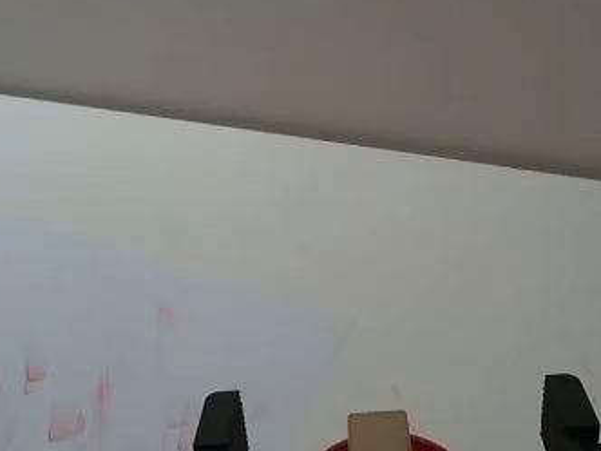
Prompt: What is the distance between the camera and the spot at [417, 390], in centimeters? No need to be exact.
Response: 27 centimeters

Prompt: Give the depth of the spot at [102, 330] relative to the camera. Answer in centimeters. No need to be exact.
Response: 30 centimeters

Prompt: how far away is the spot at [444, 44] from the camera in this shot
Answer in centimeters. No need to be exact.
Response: 36 centimeters

